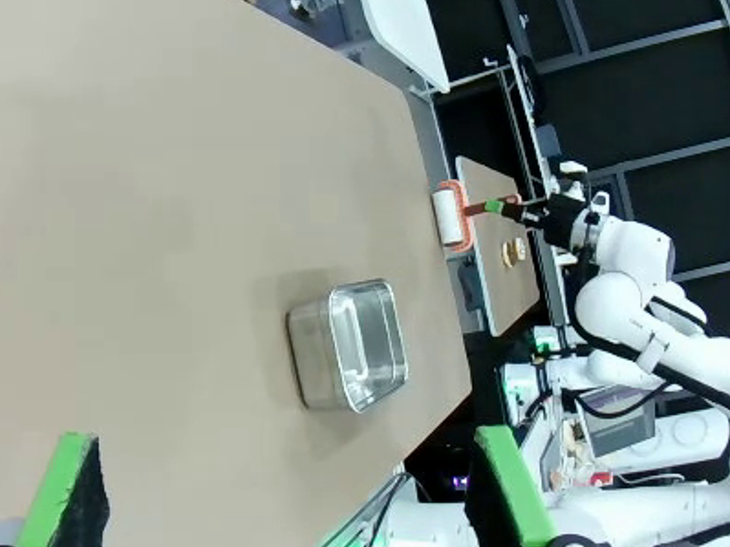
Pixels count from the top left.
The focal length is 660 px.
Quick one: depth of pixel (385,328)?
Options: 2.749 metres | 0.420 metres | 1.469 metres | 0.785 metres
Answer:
0.785 metres
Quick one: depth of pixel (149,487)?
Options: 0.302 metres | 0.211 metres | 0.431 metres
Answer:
0.431 metres
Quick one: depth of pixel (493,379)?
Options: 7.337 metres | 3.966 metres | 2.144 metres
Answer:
2.144 metres
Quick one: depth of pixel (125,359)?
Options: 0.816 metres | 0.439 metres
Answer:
0.439 metres
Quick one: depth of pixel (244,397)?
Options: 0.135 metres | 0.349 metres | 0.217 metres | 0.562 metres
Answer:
0.562 metres
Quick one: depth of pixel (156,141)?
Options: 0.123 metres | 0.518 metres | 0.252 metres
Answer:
0.518 metres
